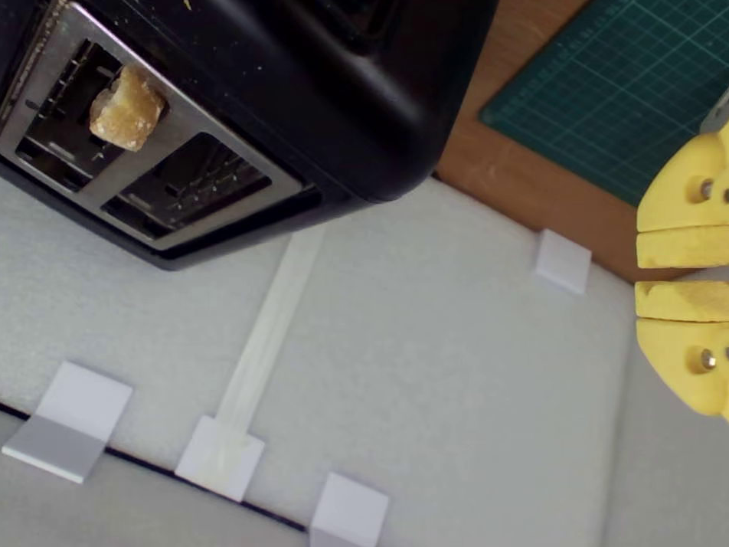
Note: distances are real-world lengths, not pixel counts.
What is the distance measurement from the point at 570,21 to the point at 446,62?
0.28 m

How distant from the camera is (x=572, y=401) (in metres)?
0.75

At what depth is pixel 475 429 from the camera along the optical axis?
682 millimetres

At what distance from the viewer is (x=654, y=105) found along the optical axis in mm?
583

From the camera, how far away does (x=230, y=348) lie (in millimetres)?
600

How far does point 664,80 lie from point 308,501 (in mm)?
535

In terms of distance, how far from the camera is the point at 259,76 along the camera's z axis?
28.0 cm

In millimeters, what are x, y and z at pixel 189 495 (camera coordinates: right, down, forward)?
(-168, 213, 534)

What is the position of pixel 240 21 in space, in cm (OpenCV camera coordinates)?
(-5.7, -11.6, 26.2)

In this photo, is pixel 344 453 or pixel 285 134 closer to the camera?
pixel 285 134

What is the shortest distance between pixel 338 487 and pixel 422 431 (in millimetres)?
119

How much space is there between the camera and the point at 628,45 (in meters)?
0.54

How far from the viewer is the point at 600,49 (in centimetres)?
55.0

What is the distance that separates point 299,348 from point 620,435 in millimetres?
436

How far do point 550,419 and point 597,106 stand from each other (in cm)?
37.3

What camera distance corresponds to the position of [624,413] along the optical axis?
2.515 ft

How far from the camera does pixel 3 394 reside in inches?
20.37

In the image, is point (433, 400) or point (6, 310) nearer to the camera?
point (6, 310)

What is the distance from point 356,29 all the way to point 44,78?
0.19 meters

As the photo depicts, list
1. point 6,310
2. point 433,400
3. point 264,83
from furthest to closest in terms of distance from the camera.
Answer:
point 433,400, point 6,310, point 264,83

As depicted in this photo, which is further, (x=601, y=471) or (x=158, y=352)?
(x=601, y=471)

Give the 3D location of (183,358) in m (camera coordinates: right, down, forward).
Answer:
(-0.189, 0.089, 0.580)

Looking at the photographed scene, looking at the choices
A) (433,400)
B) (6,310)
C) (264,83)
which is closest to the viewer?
(264,83)
